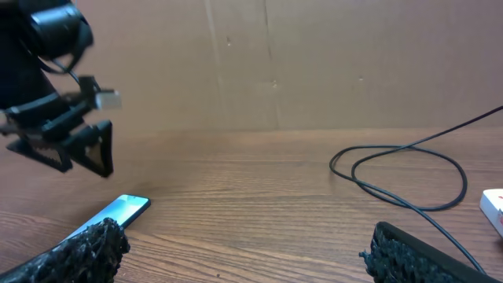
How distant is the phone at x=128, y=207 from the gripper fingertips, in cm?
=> roughly 40.4 cm
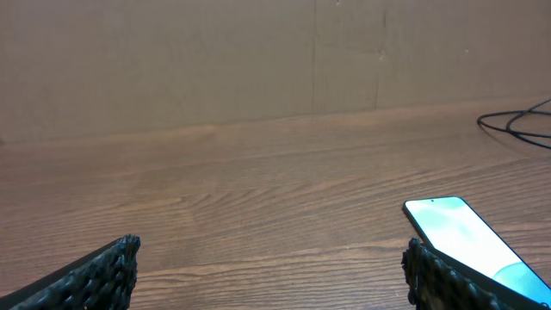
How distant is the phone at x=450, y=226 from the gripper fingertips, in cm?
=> roughly 29.4 cm
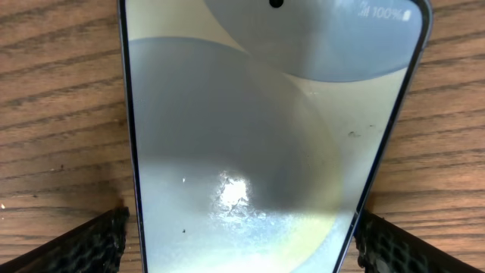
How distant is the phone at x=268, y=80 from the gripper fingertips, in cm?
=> roughly 5.6 cm
